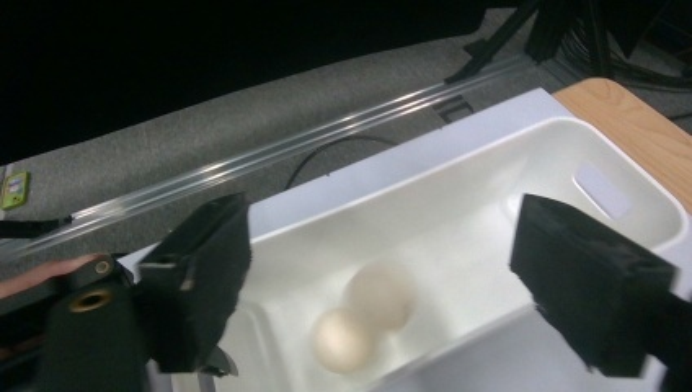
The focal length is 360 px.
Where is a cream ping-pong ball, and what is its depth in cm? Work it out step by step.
Position in the image: (381, 289)
Opposite edges: (360, 269), (409, 318)
Apparent span = sqrt((409 - 360)**2 + (318 - 269)**2) = 69 px
Actual span ~ 5.1 cm
Depth = focal length * actual span / apparent span = 360 * 5.1 / 69 = 26.6 cm
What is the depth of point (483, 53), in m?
1.252
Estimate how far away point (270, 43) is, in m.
1.071
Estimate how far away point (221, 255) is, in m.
0.082
